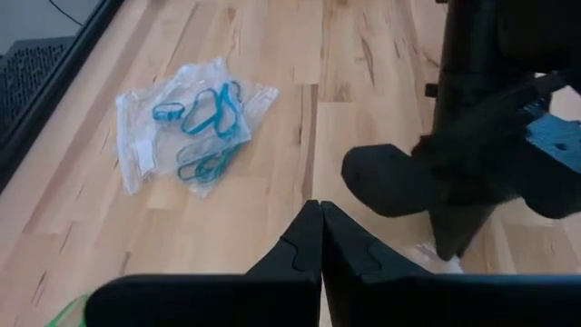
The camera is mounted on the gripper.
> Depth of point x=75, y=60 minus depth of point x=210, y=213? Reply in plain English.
My estimate is 13.8 cm.
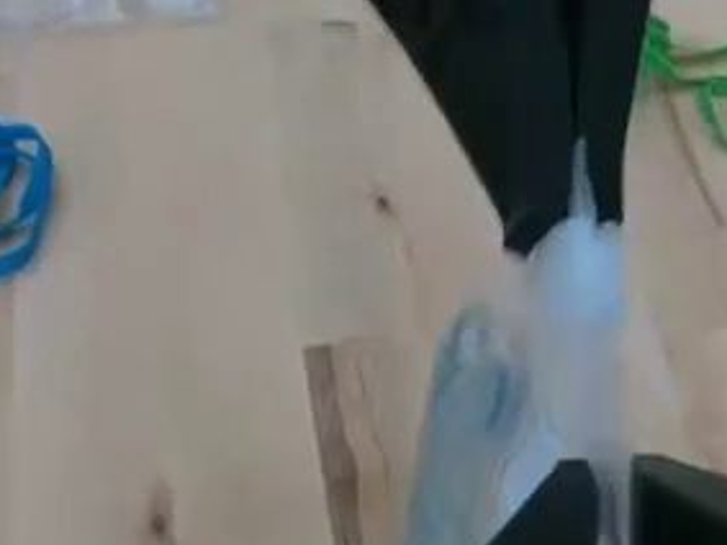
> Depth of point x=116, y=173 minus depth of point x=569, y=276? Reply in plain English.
My estimate is 22.7 cm.
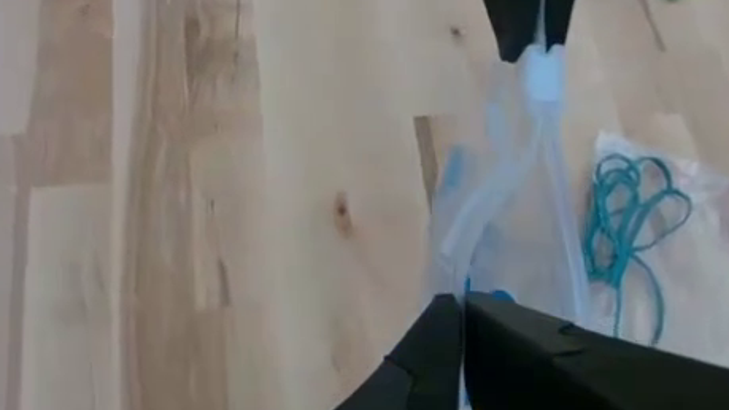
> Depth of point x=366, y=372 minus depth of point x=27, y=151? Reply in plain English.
My estimate is -4.3 cm.
